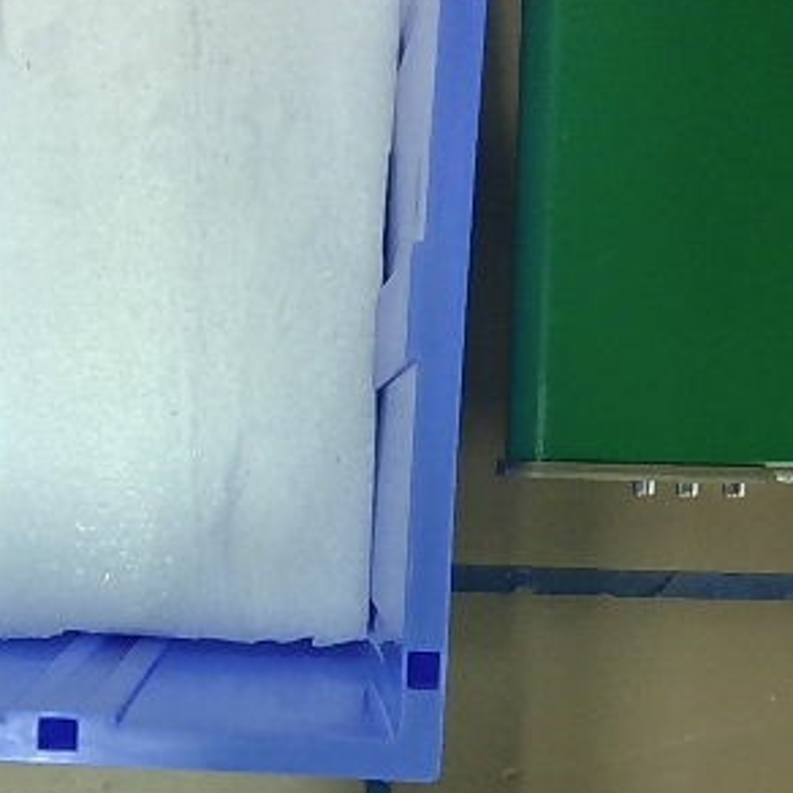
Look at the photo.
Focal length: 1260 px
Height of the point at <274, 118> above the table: 36 mm
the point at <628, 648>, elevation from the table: 0 mm
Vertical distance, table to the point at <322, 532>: 34 mm
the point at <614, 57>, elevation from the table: 74 mm
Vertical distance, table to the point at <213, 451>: 35 mm
